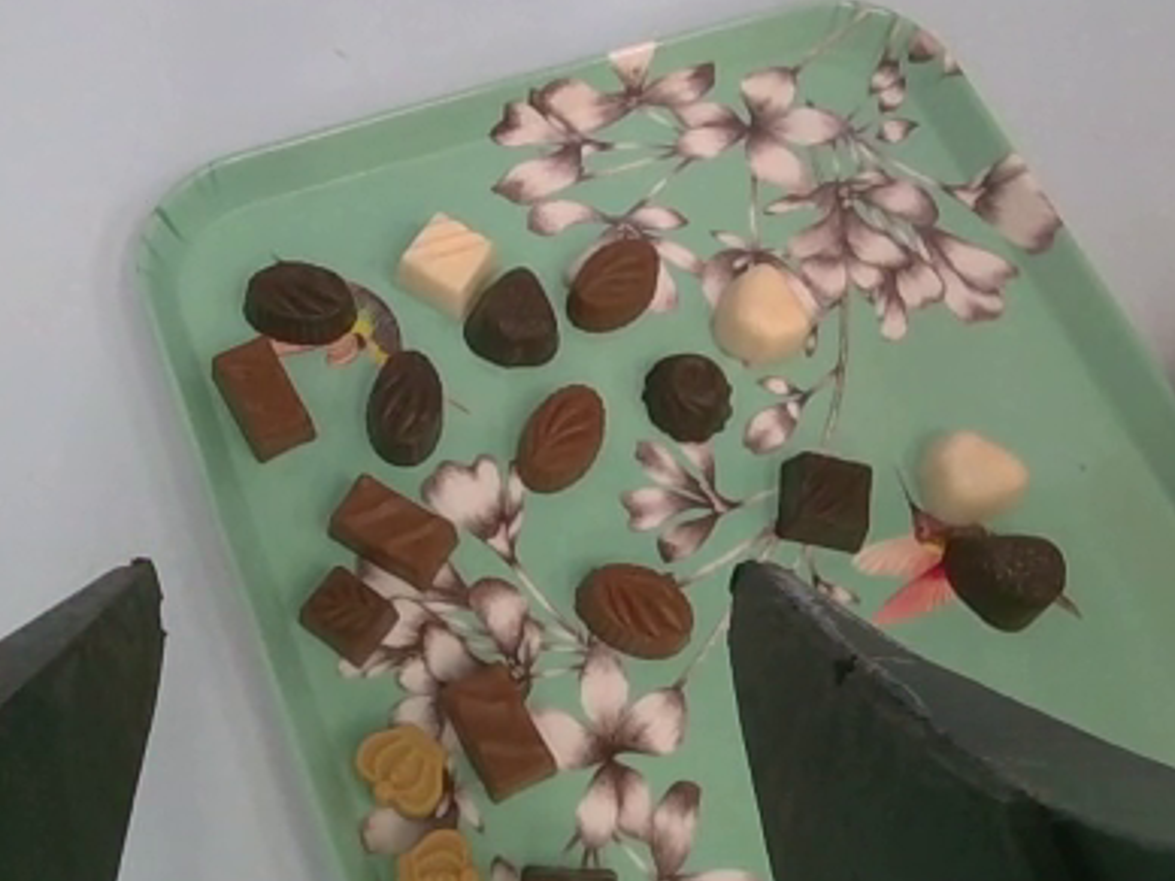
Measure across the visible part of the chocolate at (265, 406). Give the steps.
Physical span ≈ 3.6 cm
Endpoints: (235, 349), (289, 450)
Apparent span = sqrt((289 - 235)^2 + (450 - 349)^2) = 115 px
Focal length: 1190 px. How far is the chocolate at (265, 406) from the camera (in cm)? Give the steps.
Distance = focal length * physical span / apparent span = 1190 * 3.6 / 115 = 37.3 cm
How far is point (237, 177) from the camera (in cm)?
39.5
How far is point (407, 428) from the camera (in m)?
0.365
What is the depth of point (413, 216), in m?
0.407
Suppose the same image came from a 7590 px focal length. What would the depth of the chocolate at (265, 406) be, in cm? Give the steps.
Distance = focal length * physical span / apparent span = 7590 * 3.6 / 115 = 237.6 cm
